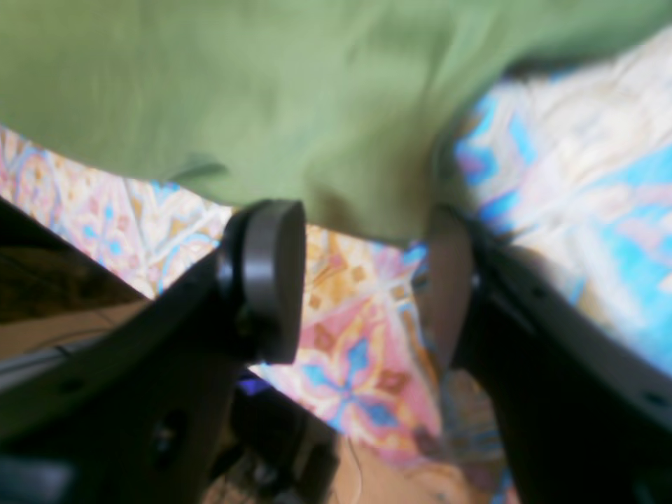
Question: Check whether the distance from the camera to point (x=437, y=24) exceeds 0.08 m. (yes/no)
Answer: yes

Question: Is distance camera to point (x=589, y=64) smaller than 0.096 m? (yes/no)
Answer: no

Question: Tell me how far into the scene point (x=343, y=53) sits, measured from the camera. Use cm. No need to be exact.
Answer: 19 cm

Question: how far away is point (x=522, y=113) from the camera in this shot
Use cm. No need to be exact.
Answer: 15 cm

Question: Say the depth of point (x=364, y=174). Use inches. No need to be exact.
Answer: 7 in

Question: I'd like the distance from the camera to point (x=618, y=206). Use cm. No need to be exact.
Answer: 13 cm

